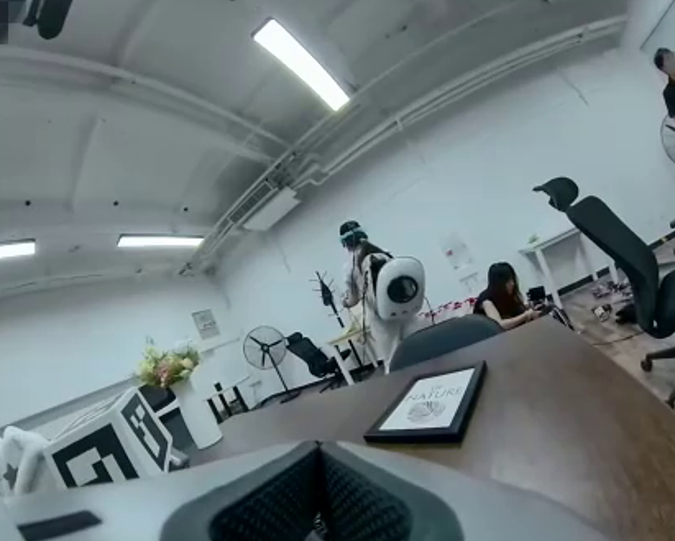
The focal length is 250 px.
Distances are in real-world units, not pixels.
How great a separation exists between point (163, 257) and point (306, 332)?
268.2 cm

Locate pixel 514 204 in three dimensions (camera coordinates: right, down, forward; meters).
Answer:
(2.033, -0.819, 2.566)

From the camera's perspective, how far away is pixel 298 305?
3.913 meters

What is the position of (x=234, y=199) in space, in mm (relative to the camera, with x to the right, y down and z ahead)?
(-1618, -1156, 3766)

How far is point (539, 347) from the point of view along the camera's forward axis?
0.360 meters

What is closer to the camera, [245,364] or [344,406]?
[344,406]

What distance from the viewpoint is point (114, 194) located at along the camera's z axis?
2.297 meters

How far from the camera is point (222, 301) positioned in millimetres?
4618

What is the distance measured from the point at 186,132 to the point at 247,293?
2.923m

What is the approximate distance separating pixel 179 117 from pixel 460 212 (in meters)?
3.155

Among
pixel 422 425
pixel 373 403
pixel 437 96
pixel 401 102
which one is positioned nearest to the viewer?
pixel 422 425

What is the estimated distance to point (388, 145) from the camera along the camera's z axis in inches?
127.29

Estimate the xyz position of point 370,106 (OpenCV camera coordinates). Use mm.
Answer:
(437, -2174, 3067)

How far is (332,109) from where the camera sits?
2326 mm

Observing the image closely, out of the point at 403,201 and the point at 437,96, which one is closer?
the point at 437,96

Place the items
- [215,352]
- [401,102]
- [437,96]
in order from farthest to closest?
[215,352], [401,102], [437,96]

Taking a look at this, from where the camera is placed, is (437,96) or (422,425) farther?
(437,96)

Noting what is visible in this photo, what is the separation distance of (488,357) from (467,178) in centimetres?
297.6

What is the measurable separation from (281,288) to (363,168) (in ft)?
7.338

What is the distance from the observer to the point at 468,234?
2.799 m

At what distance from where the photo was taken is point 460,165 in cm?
283.7

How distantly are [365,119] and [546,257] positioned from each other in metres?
2.784

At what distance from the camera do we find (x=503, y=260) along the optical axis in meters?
2.619
